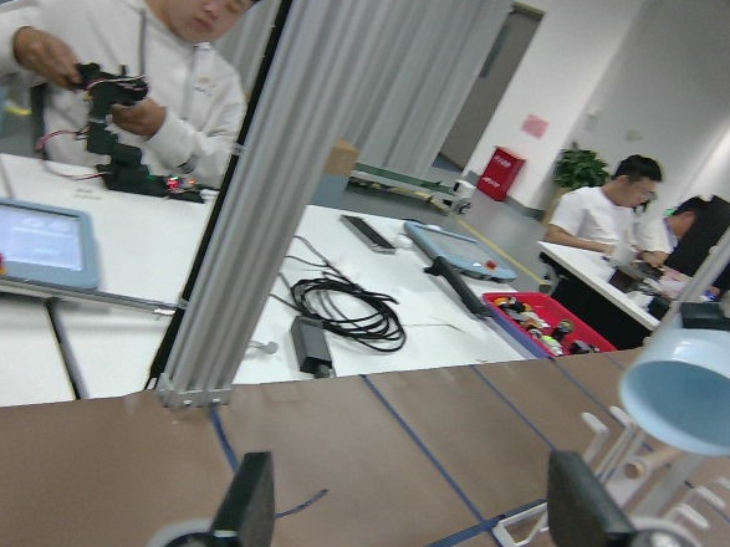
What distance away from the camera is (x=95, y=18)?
1.276 meters

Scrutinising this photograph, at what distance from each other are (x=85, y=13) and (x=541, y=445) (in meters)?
1.272

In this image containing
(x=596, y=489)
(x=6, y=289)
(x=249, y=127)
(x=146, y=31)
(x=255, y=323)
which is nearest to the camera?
(x=596, y=489)

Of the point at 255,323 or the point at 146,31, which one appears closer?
the point at 255,323

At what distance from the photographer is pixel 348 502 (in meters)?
0.562

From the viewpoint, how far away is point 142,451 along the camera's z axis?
1.661ft

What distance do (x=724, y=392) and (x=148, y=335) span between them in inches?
25.31

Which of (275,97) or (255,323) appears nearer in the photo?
(275,97)

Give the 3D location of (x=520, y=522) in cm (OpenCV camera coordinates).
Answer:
(17.4, 27.9, 64.5)

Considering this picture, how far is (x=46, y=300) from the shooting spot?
28.66 inches

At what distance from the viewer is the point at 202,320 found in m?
0.508

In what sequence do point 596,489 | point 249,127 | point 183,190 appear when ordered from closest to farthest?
point 596,489, point 249,127, point 183,190

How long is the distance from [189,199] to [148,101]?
23.0 cm

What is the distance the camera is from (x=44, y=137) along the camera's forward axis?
1096 millimetres

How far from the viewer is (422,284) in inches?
52.30

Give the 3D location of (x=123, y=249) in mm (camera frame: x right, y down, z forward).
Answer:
(-378, -38, 909)

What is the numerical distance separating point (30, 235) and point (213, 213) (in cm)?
42.4

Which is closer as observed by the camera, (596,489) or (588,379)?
(596,489)

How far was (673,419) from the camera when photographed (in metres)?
0.443

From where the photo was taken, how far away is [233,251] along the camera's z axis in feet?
1.585

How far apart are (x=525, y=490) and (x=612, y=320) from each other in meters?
1.465

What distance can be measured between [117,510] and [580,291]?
1969 mm

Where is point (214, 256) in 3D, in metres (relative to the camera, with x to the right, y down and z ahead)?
(-0.128, -0.014, 0.495)
